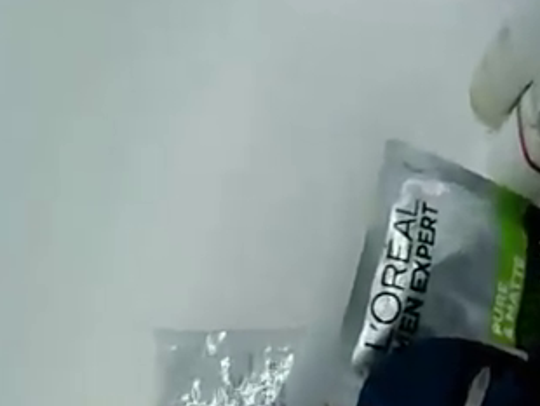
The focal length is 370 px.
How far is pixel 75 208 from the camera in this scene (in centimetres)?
14.0

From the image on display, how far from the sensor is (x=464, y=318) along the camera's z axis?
130 mm

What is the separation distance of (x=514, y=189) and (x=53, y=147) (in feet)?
0.717

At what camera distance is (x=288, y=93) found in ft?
0.560

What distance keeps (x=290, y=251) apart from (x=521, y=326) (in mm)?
110

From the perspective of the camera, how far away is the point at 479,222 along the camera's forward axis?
148mm

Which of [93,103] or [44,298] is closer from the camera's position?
[44,298]

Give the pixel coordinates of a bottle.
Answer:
[539,13]

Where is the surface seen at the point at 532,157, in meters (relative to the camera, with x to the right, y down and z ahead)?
(0.111, -0.024, 0.127)

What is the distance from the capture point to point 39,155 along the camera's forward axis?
15.0 cm

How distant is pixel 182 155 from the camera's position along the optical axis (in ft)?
0.501

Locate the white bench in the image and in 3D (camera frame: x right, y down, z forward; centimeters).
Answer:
[75, 100], at (-9.6, -5.6, 16.4)

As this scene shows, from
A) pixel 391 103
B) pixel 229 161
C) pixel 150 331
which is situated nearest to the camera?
pixel 150 331

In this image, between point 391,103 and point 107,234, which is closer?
point 107,234

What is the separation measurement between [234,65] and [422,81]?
0.330 feet

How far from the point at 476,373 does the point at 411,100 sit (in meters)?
0.132

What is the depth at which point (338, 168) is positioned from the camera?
0.509 ft

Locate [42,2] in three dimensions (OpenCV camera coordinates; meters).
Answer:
(-0.159, -0.158, 0.206)

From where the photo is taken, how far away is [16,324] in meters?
0.117

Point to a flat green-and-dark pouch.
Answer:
[479,309]
